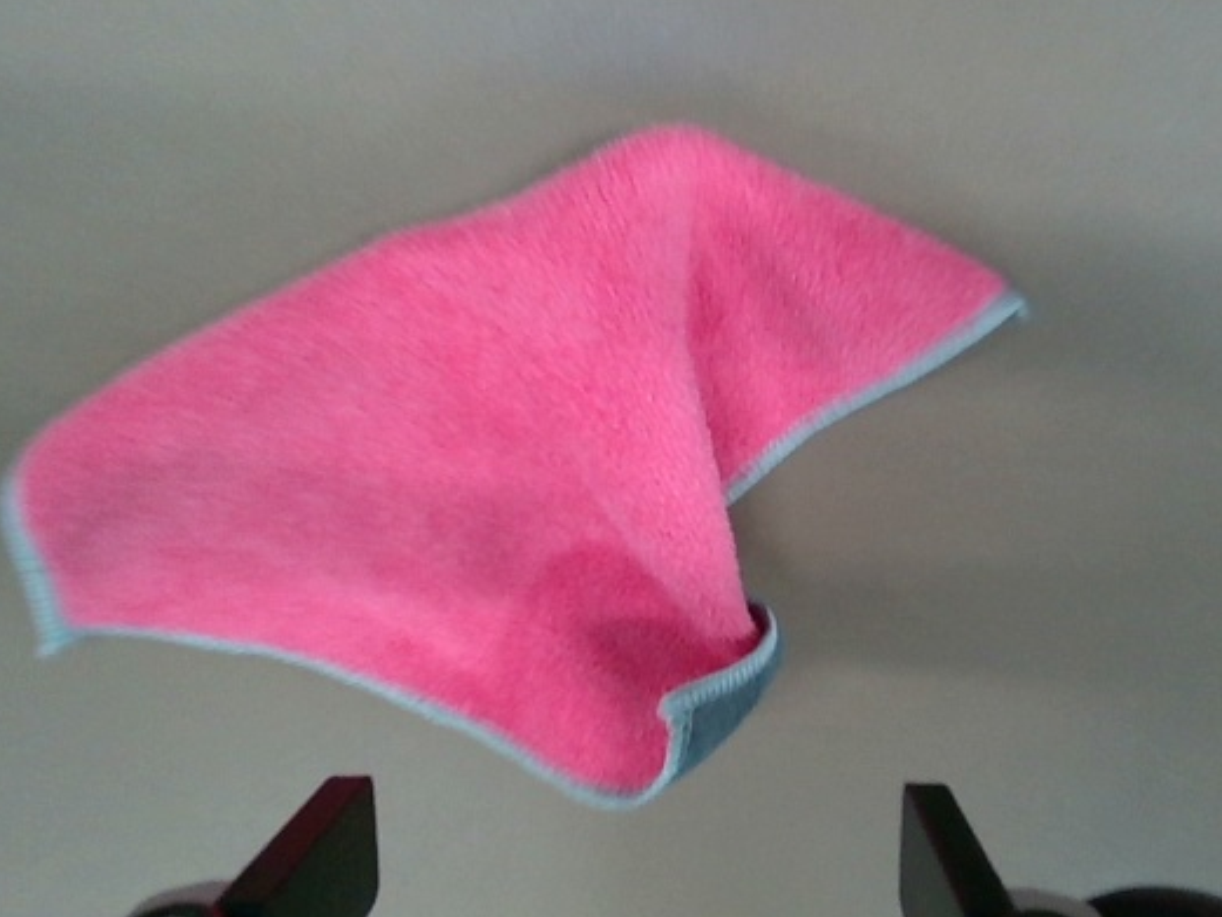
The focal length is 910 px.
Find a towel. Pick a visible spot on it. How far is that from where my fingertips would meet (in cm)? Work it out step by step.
Where the fingertips would meet: pixel (647, 800), depth: about 16.4 cm
Towel: pixel (437, 477), depth: about 24.8 cm
Ahead = object depth - fingertip depth = 24.8 - 16.4 = 8.4 cm
Right of the fingertips: about -6.3 cm
Down from the fingertips: about -5.8 cm
Total distance = sqrt(ahead^2 + right^2 + down^2) = sqrt(8.4^2 + (-6.3)^2 + (-5.8)^2) = 12.0 cm
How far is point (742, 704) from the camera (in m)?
0.236
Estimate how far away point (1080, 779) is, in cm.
29.4
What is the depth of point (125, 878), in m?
0.322
